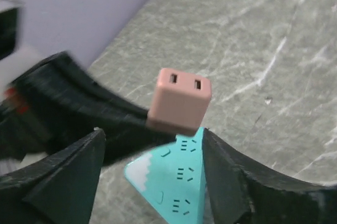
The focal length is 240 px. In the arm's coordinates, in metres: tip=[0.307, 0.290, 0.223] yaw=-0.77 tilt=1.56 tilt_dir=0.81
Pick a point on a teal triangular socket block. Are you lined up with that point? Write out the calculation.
Teal triangular socket block: pixel (174, 187)
Where the gripper would land if lowered straight down: (245, 217)
Offset right in the picture ≈ -0.076 m
Offset up in the picture ≈ 0.039 m
Picture right, in the arm's axes = (cos(yaw), sin(yaw)) = (cos(-0.77), sin(-0.77)) = (0.718, -0.696)
Picture up, in the arm's axes = (-sin(yaw), cos(yaw)) = (0.696, 0.718)
Move = offset right × picture right + offset up × picture up = -0.076 × (0.718, -0.696) + 0.039 × (0.696, 0.718) = (-0.027, 0.081) m
Goal = tip + move = (0.307, 0.290) + (-0.027, 0.081) = (0.280, 0.371) m
Length of the move = √((-0.027)² + 0.081²) = 0.085 m
Lined up (within 0.02 m)? 0.085 ≥ 0.02, so no
